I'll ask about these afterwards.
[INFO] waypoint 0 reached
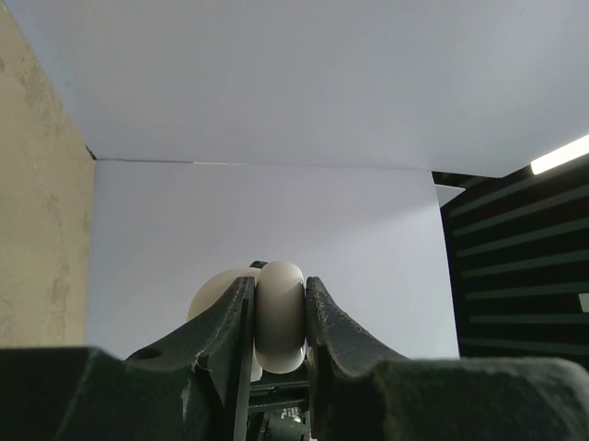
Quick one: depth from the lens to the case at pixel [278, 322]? 12.9 cm
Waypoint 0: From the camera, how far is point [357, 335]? 8.6 cm
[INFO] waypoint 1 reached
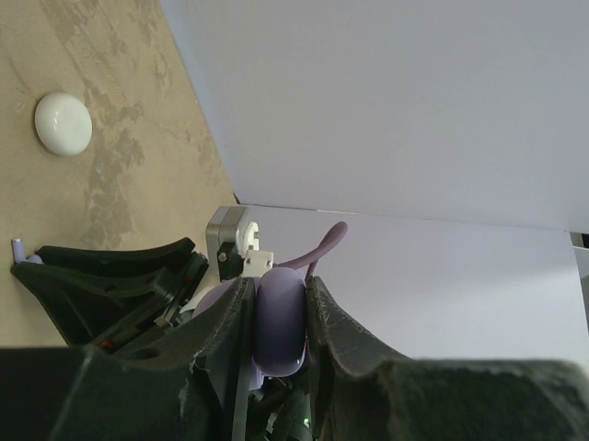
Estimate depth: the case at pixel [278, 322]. 12.7 cm
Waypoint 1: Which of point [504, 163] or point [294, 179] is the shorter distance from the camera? point [504, 163]
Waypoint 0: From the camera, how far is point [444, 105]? 75.7 cm
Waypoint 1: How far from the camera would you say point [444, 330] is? 88.2 cm
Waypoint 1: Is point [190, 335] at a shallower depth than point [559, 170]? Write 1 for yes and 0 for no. 1
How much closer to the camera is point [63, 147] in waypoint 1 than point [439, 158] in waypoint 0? 74.0 cm
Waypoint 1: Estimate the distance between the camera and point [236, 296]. 11.4 cm
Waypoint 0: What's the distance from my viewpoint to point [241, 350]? 10.0 cm
